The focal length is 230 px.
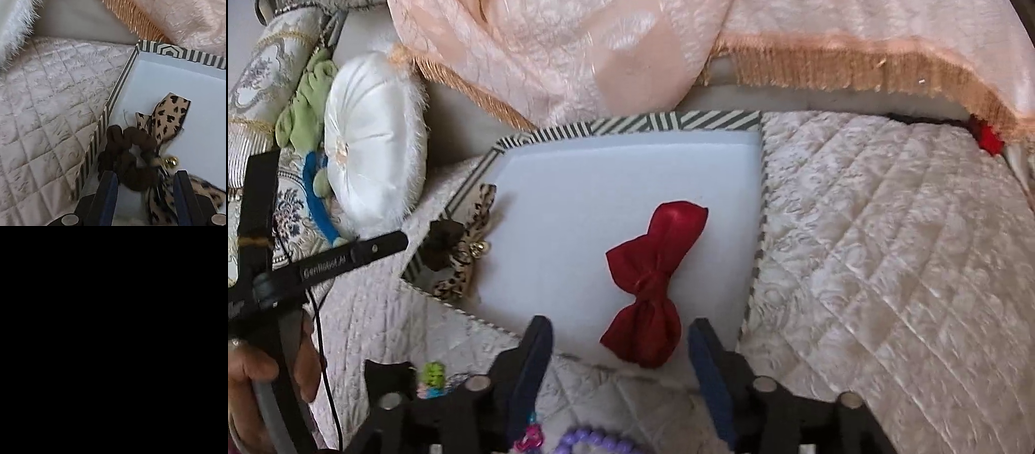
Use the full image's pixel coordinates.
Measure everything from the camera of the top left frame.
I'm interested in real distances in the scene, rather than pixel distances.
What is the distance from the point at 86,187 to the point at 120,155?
46mm

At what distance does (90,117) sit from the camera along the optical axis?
0.270 m

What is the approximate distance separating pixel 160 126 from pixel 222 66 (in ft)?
0.471

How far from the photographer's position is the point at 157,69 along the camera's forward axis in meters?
0.305

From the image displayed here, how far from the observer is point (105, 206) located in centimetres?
8.9

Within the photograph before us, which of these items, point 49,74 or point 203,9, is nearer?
point 203,9

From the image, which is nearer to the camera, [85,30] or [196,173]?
[196,173]

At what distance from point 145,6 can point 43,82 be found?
0.183 metres

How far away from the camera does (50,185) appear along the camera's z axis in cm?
21.8

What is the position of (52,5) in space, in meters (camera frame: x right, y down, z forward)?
(-0.118, -0.197, 0.374)

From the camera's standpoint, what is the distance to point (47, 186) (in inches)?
8.53

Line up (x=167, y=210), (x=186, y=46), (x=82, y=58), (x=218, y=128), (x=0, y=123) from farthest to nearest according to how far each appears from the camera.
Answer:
(x=82, y=58) > (x=186, y=46) > (x=0, y=123) > (x=218, y=128) > (x=167, y=210)

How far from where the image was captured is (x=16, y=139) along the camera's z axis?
0.254 metres

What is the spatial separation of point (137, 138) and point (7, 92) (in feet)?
0.692

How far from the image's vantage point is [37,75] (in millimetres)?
325

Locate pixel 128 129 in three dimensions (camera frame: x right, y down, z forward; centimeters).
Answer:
(1.4, 1.5, 20.1)

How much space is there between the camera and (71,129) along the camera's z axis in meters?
0.261

